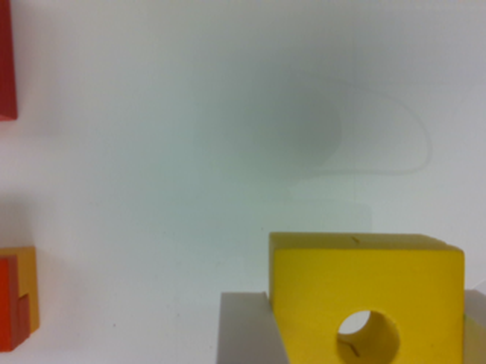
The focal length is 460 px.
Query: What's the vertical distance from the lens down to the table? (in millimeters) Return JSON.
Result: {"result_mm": 228}
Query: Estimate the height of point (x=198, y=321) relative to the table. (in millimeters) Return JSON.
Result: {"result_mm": 0}
